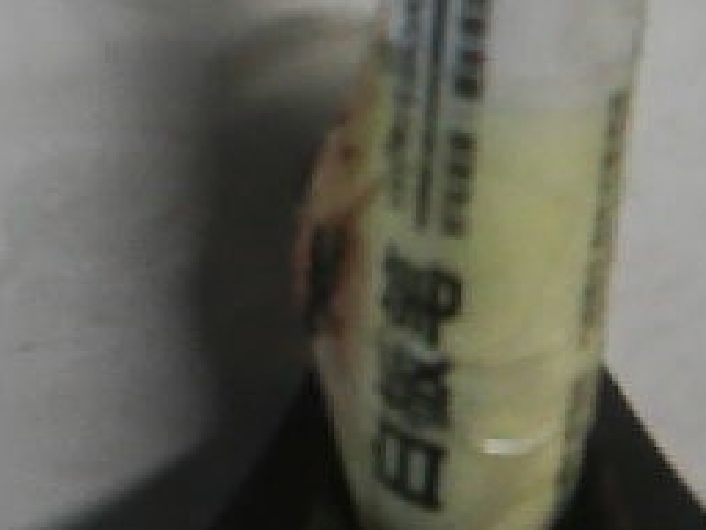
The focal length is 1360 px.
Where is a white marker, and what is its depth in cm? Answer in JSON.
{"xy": [470, 172], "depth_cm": 7.5}
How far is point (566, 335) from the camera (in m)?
0.08
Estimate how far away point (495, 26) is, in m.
0.07
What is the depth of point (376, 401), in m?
0.08
